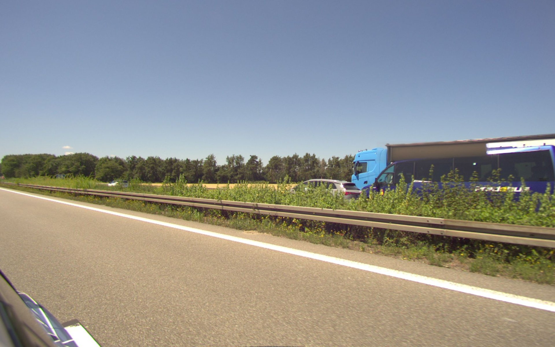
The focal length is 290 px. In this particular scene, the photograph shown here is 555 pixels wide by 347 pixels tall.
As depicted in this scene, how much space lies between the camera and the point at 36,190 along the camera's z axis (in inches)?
1147

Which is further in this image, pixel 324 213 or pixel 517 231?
pixel 324 213

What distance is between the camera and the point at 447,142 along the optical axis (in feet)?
53.6

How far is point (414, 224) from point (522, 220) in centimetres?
163

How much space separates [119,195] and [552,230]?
1628cm

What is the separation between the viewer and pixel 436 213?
5.33 meters

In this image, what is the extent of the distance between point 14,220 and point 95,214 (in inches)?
97.4

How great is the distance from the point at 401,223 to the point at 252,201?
4.31m

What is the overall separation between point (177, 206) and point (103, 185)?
11.5m

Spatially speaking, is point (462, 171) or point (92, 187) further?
point (92, 187)

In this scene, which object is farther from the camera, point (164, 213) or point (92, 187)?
point (92, 187)

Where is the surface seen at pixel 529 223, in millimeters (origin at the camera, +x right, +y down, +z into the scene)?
(3905, 756, 4399)

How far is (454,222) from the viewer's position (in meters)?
4.99

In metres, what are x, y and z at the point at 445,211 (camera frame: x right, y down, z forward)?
(3.61, 0.80, 6.03)

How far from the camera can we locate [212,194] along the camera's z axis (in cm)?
1004

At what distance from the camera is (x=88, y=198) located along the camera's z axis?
18122 mm

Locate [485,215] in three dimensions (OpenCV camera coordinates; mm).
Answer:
(3845, 761, 5224)

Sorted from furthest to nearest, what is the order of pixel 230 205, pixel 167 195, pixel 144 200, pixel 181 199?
pixel 144 200, pixel 167 195, pixel 181 199, pixel 230 205

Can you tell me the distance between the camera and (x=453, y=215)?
5292mm

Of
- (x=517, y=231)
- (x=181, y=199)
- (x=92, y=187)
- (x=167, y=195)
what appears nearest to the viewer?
(x=517, y=231)

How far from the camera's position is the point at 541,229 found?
4263 mm

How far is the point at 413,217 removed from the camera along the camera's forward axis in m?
5.45

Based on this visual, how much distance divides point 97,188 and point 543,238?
22.9 m
